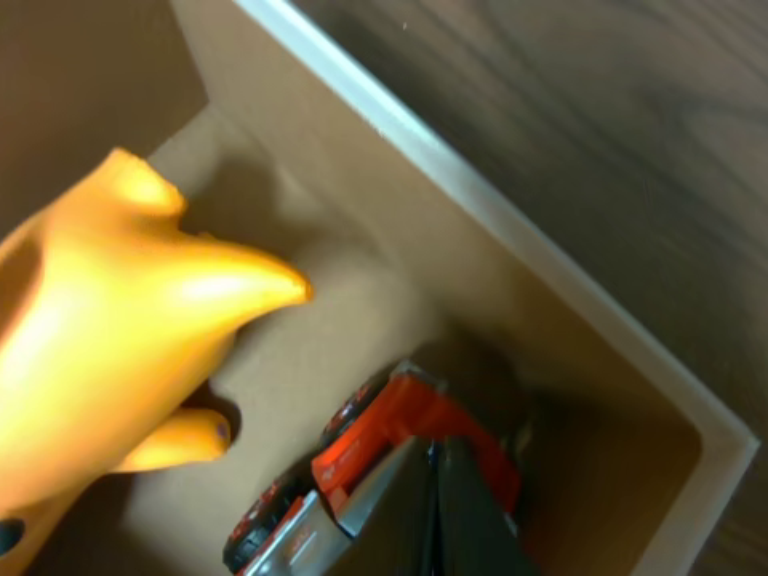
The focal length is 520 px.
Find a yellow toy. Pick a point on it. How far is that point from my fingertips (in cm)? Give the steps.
Where the fingertips would meet: at (432, 476), depth ≈ 9.5 cm
Yellow toy: at (80, 335), depth ≈ 11.8 cm
Forward = object depth - fingertip depth = 11.8 - 9.5 = 2.3 cm
Right of the fingertips ≈ -8.1 cm
Down from the fingertips ≈ -2.3 cm
Distance = √(forward² + right² + down²) = √(2.3² + (-8.1)² + (-2.3)²) = 8.7 cm
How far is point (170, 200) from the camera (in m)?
0.14
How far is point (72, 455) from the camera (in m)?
0.12
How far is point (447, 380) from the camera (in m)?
0.20
